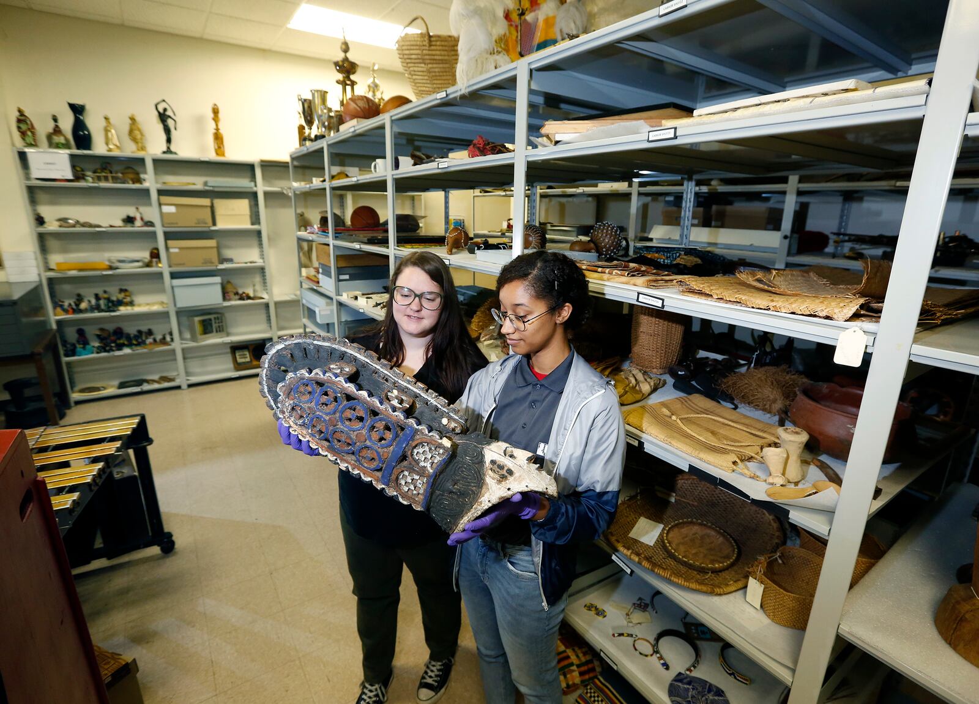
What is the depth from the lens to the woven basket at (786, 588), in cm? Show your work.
Opposite edges: (796, 546), (777, 624)
Physical size across the view ≈ 22.7 cm
Size in the image = sqrt((796 - 777)^2 + (624 - 546)^2) = 80 px
Focal length ≈ 470 px
Depth = focal length * physical size / size in the image = 470 * 22.7 / 80 = 133.4 cm
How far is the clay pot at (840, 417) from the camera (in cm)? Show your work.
Opposite edges: (790, 406), (896, 440)
Physical size across the view ≈ 27.7 cm
Size in the image = sqrt((896 - 790)^2 + (440 - 406)^2) = 111 px
Depth = focal length * physical size / size in the image = 470 * 27.7 / 111 = 117.3 cm
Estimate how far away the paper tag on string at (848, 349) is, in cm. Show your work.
Opposite edges: (855, 326), (846, 366)
Physical size across the view ≈ 7.6 cm
Size in the image = sqrt((855 - 846)^2 + (366 - 326)^2) = 41 px
Depth = focal length * physical size / size in the image = 470 * 7.6 / 41 = 87.1 cm
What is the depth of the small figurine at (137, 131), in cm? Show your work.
Opposite edges: (128, 116), (143, 153)
Physical size across the view ≈ 36.5 cm
Size in the image = sqrt((143 - 128)^2 + (153 - 116)^2) = 40 px
Depth = focal length * physical size / size in the image = 470 * 36.5 / 40 = 428.9 cm
